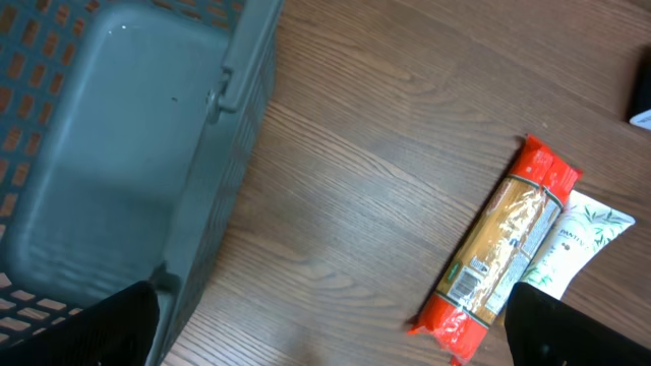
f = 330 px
how far ahead along the gripper direction is the grey basket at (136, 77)
a. 28.5 inches
b. 114.6 inches
c. 14.2 inches
d. 57.1 inches
c
L/R offset to the grey basket from the tips?
a. right by 9.5 inches
b. left by 9.5 inches
b
